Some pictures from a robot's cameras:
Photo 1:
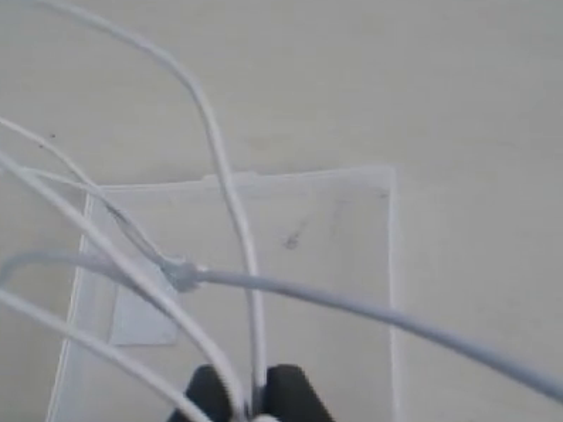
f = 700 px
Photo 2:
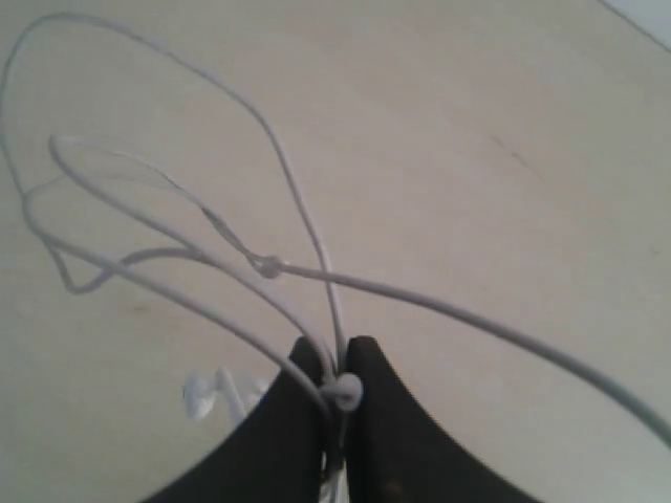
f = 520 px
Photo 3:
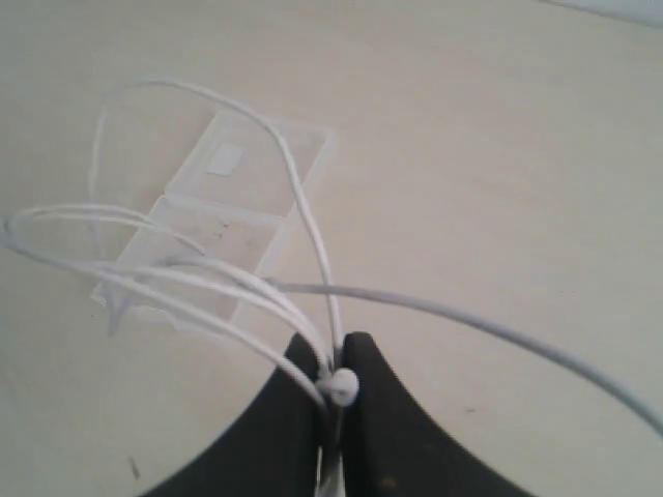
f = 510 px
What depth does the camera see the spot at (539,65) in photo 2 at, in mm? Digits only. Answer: 359
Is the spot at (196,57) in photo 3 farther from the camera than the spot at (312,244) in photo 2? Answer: yes
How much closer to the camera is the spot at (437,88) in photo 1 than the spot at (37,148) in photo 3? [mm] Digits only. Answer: 235
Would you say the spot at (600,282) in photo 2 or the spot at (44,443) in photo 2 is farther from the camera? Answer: spot at (600,282) in photo 2
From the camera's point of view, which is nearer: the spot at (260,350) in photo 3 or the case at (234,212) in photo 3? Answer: spot at (260,350) in photo 3
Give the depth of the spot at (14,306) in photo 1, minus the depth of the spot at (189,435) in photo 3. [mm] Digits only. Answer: -49
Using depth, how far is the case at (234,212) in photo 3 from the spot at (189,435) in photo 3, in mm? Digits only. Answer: 163
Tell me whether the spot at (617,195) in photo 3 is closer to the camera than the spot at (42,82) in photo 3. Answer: yes
